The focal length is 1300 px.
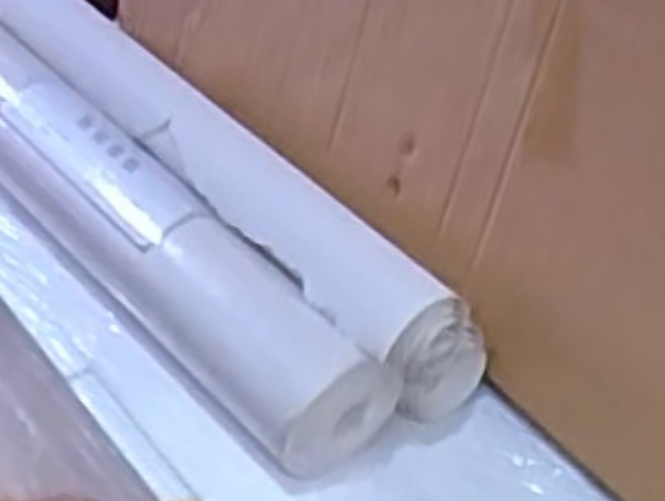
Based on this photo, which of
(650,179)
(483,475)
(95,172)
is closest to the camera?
(650,179)

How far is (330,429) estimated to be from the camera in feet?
2.66

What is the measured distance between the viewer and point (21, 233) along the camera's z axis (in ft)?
3.34

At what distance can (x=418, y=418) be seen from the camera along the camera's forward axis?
2.949ft

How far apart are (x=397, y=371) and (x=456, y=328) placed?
0.153 ft

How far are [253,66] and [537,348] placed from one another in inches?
13.89

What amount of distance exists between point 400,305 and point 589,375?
13.5 cm

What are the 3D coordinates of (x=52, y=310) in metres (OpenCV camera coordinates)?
(-0.206, 0.044, 0.977)

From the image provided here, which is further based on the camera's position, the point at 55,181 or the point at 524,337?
the point at 55,181

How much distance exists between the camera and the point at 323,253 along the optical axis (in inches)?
34.25

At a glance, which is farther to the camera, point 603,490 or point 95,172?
point 95,172

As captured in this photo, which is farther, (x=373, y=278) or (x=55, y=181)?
(x=55, y=181)

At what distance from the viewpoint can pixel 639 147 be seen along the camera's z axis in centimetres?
77.3

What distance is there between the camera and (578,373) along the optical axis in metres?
0.85

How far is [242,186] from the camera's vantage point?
3.049 feet

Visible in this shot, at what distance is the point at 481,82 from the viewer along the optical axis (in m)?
0.87

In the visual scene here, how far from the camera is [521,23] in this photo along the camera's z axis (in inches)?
32.53

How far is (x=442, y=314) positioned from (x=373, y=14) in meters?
0.25

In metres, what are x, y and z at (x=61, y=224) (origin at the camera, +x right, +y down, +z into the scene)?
(-0.201, -0.019, 0.984)

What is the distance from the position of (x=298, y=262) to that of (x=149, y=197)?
14.2cm

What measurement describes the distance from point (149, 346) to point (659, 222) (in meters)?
0.36

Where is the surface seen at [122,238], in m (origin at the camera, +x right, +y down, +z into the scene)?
(-0.151, -0.009, 0.951)

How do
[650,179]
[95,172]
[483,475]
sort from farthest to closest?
[95,172] > [483,475] > [650,179]
